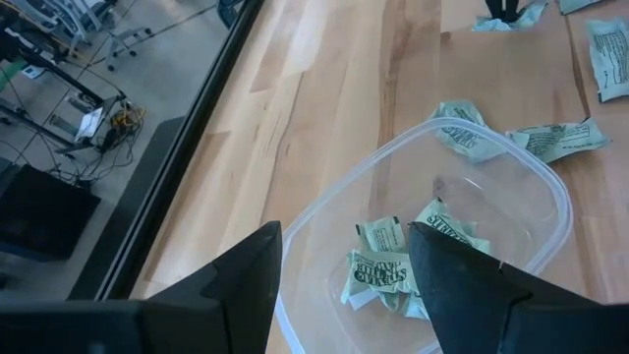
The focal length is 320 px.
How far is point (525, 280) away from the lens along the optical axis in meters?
0.066

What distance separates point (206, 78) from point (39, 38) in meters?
3.562

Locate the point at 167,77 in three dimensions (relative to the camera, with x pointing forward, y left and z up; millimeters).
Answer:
(2785, 1316, 906)

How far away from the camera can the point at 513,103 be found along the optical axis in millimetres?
211

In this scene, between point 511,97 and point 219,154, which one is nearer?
point 511,97

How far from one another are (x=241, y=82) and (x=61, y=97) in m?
3.594

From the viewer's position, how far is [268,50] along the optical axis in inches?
15.97

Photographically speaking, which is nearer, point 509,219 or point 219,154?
point 509,219

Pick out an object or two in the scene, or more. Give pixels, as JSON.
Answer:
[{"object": "clear round-cornered tub", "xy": [550, 197]}]

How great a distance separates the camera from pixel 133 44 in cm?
358.6

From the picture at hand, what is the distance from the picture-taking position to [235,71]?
0.420 metres

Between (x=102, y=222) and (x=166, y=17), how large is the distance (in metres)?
2.401

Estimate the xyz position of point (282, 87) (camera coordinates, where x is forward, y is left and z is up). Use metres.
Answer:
(0.351, 0.038, 0.103)

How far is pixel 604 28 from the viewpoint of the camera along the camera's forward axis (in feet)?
0.649

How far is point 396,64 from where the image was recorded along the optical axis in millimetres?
284

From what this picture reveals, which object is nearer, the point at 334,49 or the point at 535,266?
the point at 535,266

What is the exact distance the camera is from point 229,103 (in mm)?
386

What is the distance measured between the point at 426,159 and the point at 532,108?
73 mm
